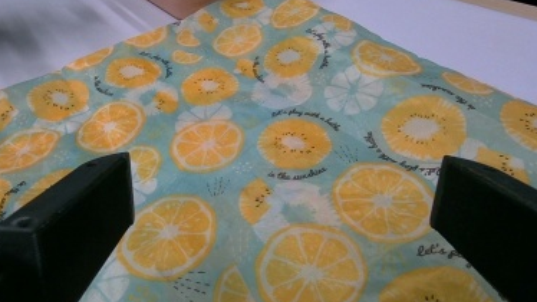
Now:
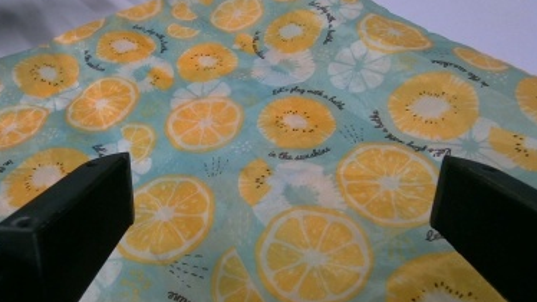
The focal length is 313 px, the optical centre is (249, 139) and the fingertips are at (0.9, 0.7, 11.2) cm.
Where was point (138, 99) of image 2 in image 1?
[144, 122]
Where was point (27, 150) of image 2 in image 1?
[40, 171]
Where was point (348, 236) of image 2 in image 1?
[343, 252]
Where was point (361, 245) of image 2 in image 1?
[355, 260]
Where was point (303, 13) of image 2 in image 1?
[300, 40]
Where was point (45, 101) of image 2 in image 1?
[57, 124]
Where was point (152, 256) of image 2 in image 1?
[158, 273]
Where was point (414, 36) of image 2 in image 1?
[405, 62]
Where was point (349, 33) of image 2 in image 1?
[344, 59]
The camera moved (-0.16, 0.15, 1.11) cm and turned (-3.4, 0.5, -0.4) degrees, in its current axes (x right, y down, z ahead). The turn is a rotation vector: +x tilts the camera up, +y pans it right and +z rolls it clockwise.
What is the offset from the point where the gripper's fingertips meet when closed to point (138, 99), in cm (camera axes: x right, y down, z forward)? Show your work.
Same point in image 1: (144, 122)
Lens distortion: small
With the camera's turn undone = (144, 122) rotated by (3.4, -0.5, 0.4) degrees = (141, 102)
Shift in x = 141 - 138 = 3 px, too small to triangulate
Estimated depth ≈ 22.4 cm
Right of the camera = (x - centre x) · depth / focal length = (138 - 249) · 22.4 / 313 = -7.9 cm
Down from the camera = (y - centre y) · depth / focal length = (99 - 139) · 22.4 / 313 = -2.9 cm
Offset = (right, down, depth) - fingertips = (-7.9, -2.9, 22.4) - (0.9, 0.7, 11.2) = (-8.8, -3.6, 11.2) cm
Would closing now pinch that exact spot? no
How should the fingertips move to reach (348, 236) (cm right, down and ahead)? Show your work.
Same point in image 1: (343, 252)
Lens distortion: small
With the camera's turn undone = (343, 252) rotated by (3.4, -0.5, 0.4) degrees = (338, 232)
Shift in x = 338 - 348 = -10 px
Pixels from centre = 338 - 249 = 89 px
Depth = (focal length · move right - pixels from centre · move ahead) / shift = (313 · (-0.16) - 89 · 1.11) / (-10) = (-50.08 - 98.79) / (-10) = -148.87 / (-10) = 14.9 cm
Right of the camera = (x - centre x) · depth / focal length = (348 - 249) · 14.9 / 313 = 4.7 cm
Down from the camera = (y - centre y) · depth / focal length = (236 - 139) · 14.9 / 313 = 4.6 cm
Offset = (right, down, depth) - fingertips = (4.7, 4.6, 14.9) - (0.9, 0.7, 11.2) = (3.8, 3.9, 3.7) cm
Would closing now pinch that exact spot? no
